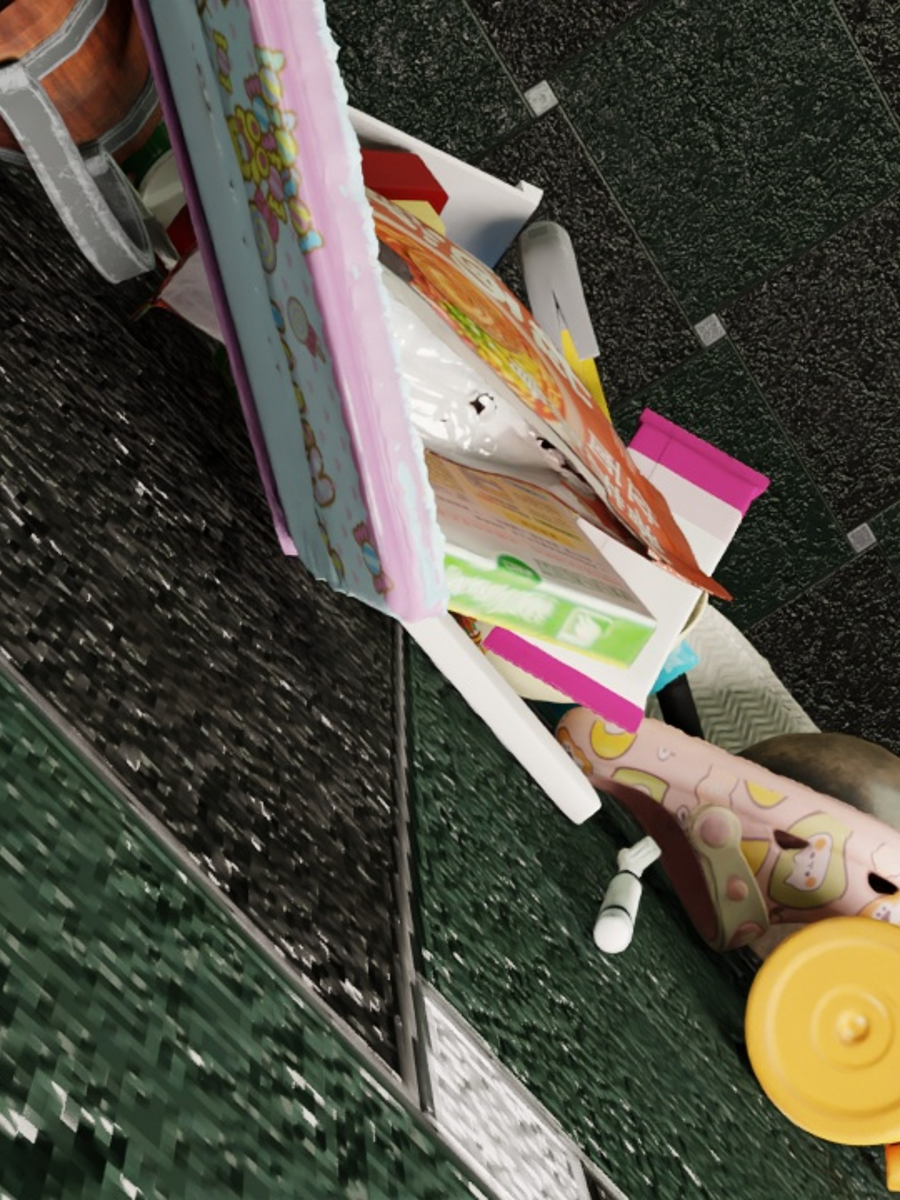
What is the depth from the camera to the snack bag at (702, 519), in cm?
65.9
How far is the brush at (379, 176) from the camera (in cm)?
72.3
